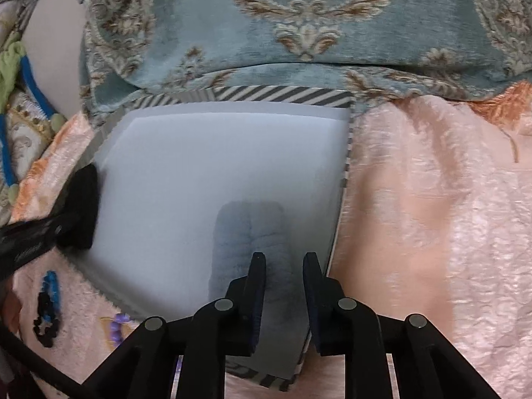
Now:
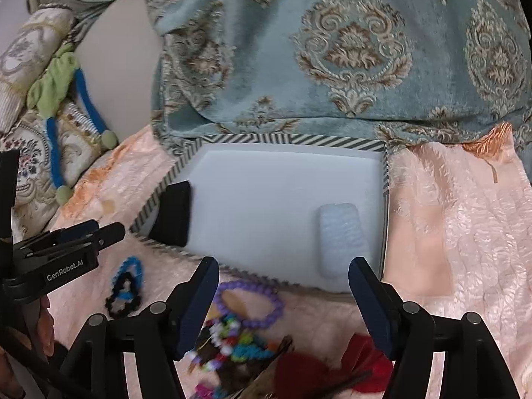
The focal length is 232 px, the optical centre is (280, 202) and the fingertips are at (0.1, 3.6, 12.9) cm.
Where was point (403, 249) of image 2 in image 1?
[381, 281]
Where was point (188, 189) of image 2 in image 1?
[94, 174]
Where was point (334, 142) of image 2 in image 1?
[275, 95]
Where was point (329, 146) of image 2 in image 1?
[268, 100]
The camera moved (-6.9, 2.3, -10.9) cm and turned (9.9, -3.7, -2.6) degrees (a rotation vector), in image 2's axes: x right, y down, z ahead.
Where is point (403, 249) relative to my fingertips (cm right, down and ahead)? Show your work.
Match in image 1: (381, 281)
Lens distortion: large, but it has little effect on this depth
Corrected for the turn = (381, 281) rotated by (-9.9, 3.7, 2.6) degrees = (404, 338)
Shift in y = 338 - 249 = 89 px
Pixels from centre = 338 - 202 = 136 px
Depth = (focal length × move down - pixels from centre × move ahead) / shift = (232 × 2.3 - 136 × (-10.9)) / 89 = (533.6 - (-1482.4)) / 89 = 2016 / 89 = 22.7 cm
Right of the camera ≈ 13.7 cm
Down from the camera ≈ 5.3 cm
From the fingertips = (right, down, depth) - fingertips = (13.7, 5.3, 22.7) - (0.1, 3.6, 12.9) = (13.6, 1.7, 9.8) cm
If I closed now, would that point be between the fingertips? no
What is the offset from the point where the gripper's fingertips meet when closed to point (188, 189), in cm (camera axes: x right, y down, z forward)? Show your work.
Match in image 1: (94, 174)
Lens distortion: too large to triangulate
Estimated depth ≈ 33.1 cm
Right of the camera ≈ -14.0 cm
Down from the camera ≈ -1.9 cm
From the fingertips = (right, down, depth) - fingertips = (-14.0, -1.9, 33.1) - (0.1, 3.6, 12.9) = (-14.1, -5.5, 20.2) cm
If I closed now, would that point be between the fingertips? no
